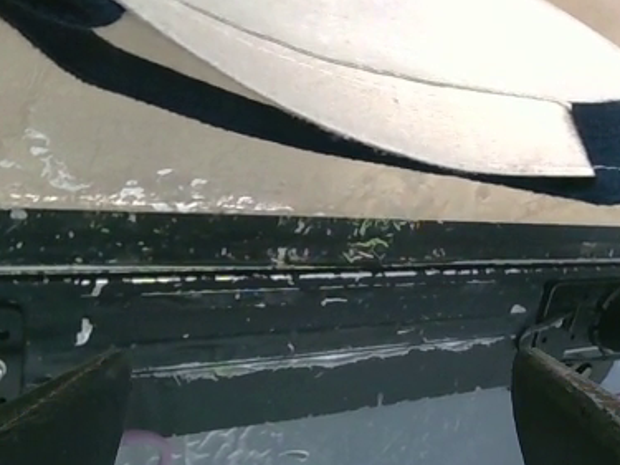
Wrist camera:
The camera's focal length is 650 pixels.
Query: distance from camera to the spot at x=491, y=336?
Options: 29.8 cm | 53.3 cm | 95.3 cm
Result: 53.3 cm
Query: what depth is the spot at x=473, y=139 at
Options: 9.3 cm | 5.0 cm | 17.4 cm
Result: 17.4 cm
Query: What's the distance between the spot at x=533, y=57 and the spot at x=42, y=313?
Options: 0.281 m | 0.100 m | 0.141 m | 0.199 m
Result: 0.281 m
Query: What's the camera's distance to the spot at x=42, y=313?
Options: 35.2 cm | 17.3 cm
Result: 35.2 cm
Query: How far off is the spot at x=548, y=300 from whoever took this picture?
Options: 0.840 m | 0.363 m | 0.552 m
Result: 0.552 m
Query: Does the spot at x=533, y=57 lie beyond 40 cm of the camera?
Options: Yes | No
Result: No
